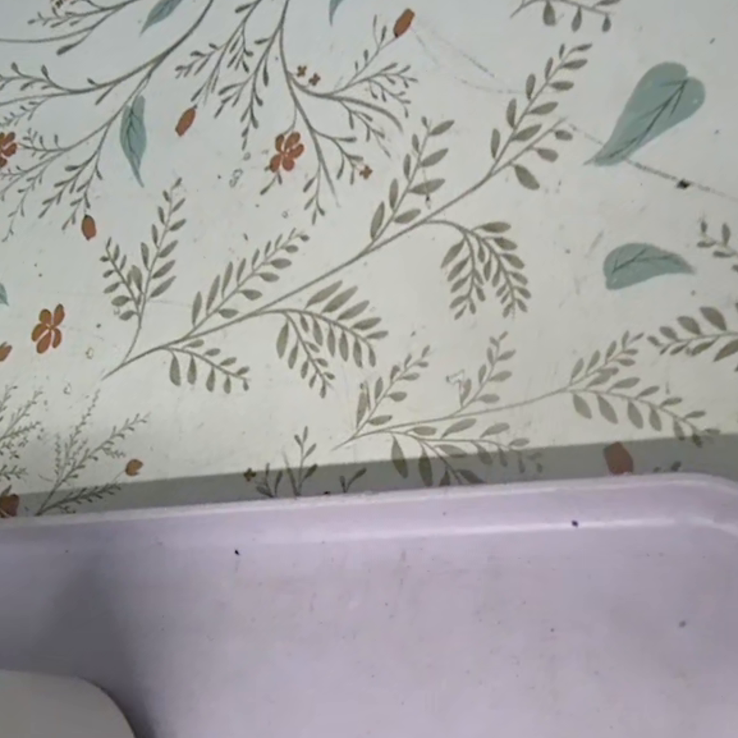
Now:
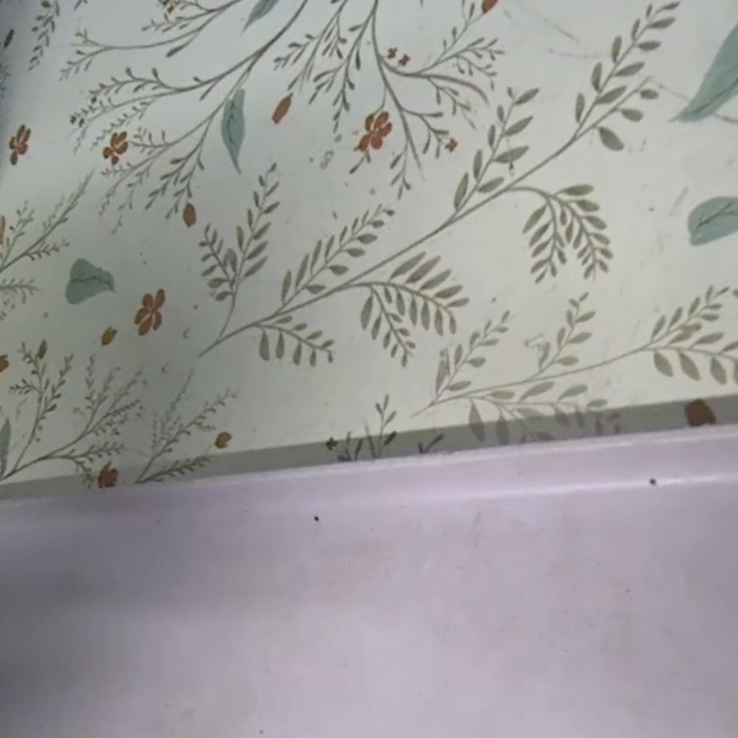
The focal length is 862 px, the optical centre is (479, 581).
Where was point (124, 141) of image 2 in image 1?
[13, 142]
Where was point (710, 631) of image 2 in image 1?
[632, 670]
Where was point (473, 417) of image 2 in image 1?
[396, 452]
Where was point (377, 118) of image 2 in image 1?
[288, 138]
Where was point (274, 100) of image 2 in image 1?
[177, 110]
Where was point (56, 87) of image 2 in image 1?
out of view
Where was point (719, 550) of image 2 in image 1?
[639, 592]
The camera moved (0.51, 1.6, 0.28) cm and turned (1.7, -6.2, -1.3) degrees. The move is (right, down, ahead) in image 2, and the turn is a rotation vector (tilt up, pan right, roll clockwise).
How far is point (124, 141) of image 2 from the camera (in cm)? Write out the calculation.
In image 1: (13, 142)
Lens distortion: small, but non-square pixels can throw off triangulation
Depth by eye: about 34.9 cm
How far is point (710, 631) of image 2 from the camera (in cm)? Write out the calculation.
In image 1: (632, 670)
Lens distortion: small
With the camera's turn undone = (632, 670) rotated by (-1.7, 6.2, 1.3) degrees = (729, 703)
Shift in y = 703 - 631 = 72 px
Pixels from centre = 703 - 581 = 122 px
Depth = (focal length * move down - pixels from centre * move ahead) / shift = (862 * 1.6 - 122 * 0.28) / 72 = (1379.2 - 34.16) / 72 = 1345.04 / 72 = 18.7 cm
